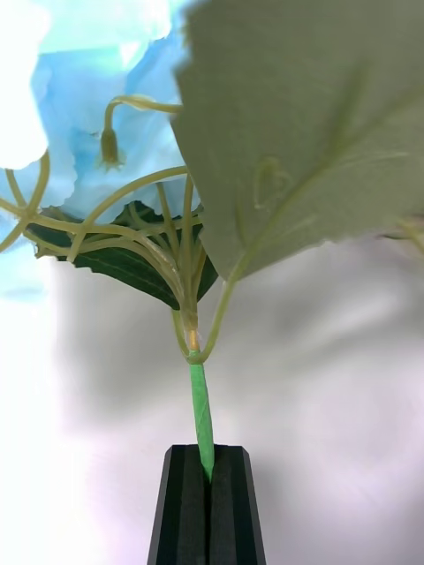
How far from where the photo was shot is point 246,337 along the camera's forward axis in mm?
160

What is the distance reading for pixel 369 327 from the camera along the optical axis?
0.157 m

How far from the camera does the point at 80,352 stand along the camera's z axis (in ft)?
0.543

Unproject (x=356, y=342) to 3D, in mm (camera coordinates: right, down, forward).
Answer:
(66, 27, 156)

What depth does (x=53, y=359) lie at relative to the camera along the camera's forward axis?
0.165 meters

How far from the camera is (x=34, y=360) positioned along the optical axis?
0.542ft

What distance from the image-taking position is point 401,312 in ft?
0.521

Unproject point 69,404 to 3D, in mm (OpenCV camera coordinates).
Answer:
(-65, 56, 159)

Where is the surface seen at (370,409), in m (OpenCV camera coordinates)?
(0.069, 0.055, 0.148)

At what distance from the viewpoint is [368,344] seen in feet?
0.508

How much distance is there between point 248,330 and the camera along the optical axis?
0.528 ft

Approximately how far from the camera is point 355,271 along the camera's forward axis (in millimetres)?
167
